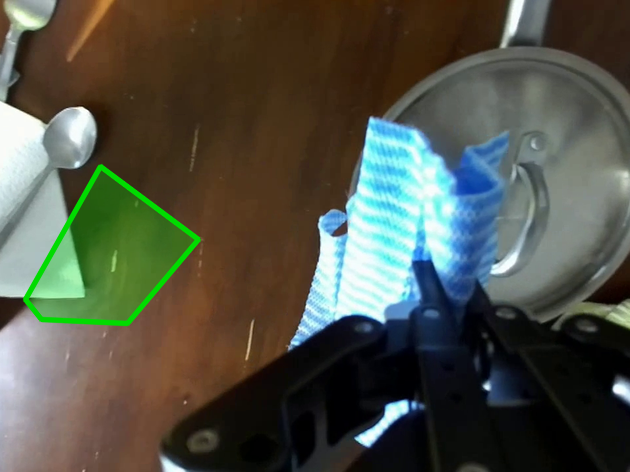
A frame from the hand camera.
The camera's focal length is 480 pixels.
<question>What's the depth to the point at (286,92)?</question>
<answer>Around 355 millimeters</answer>
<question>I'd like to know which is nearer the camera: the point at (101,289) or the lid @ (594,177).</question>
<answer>The lid @ (594,177)</answer>
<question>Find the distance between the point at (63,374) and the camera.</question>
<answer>Around 458 millimeters</answer>
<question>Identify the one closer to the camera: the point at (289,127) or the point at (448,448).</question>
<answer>The point at (448,448)</answer>
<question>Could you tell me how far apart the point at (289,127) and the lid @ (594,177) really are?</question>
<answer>Around 212 millimeters</answer>
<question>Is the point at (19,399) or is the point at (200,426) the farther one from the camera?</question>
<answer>The point at (19,399)</answer>
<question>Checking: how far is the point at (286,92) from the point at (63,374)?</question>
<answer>Around 326 millimeters</answer>
